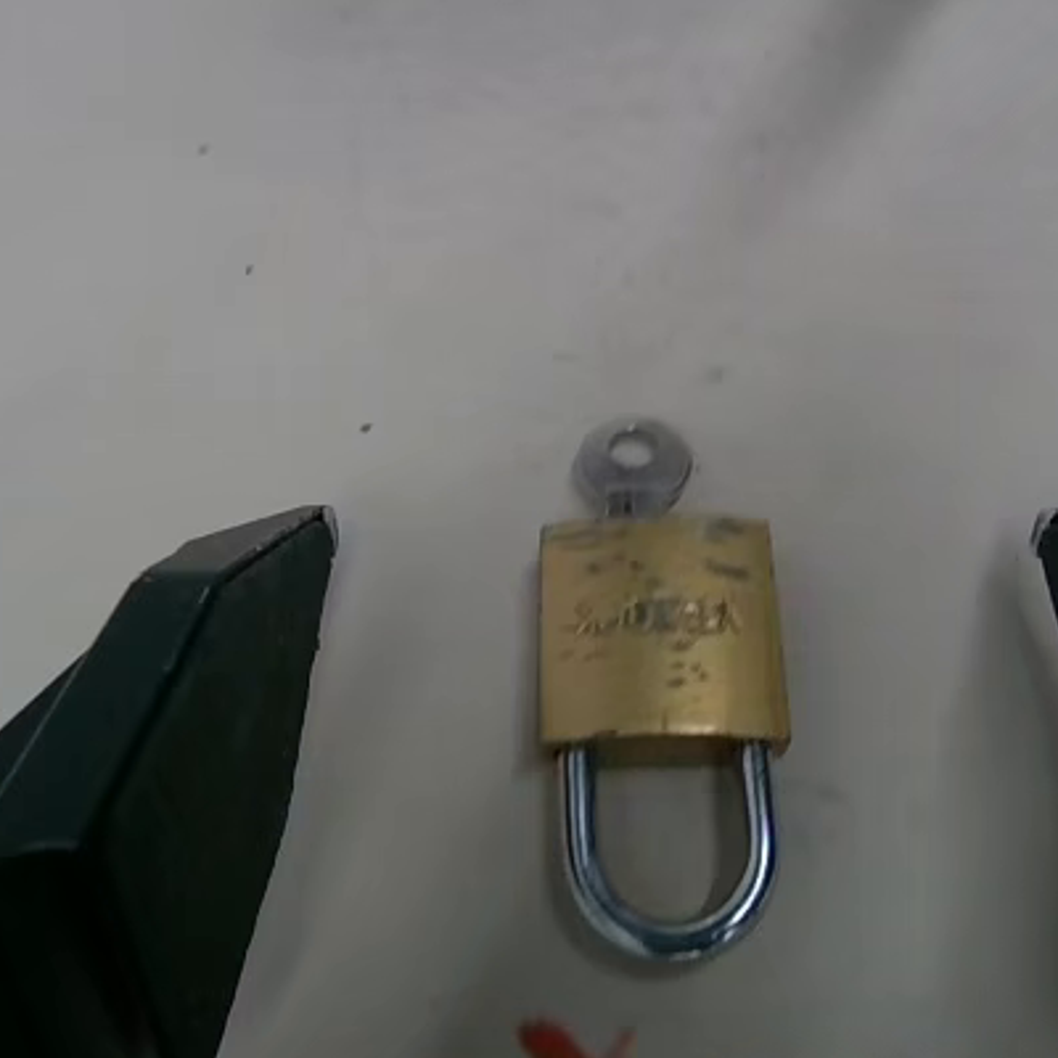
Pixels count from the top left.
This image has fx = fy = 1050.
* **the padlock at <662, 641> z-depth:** 0.09 metres
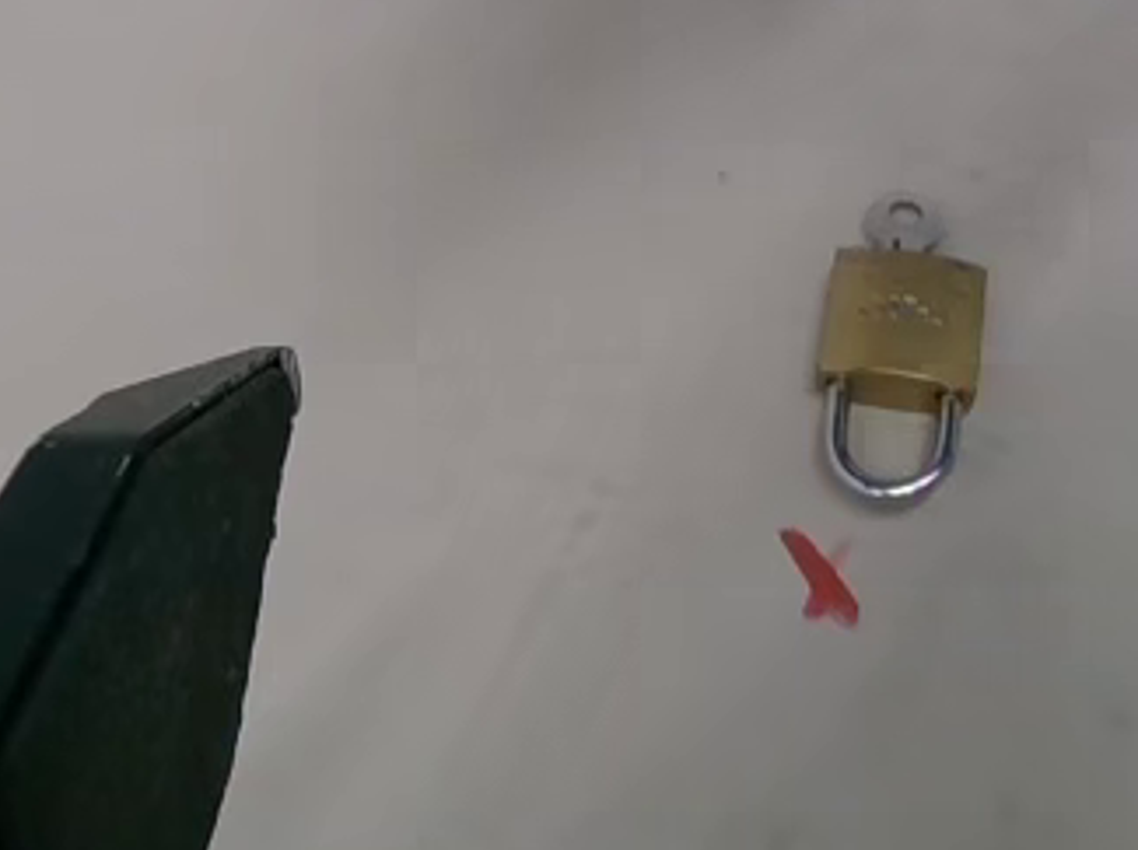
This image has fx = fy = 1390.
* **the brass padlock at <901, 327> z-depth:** 0.20 metres
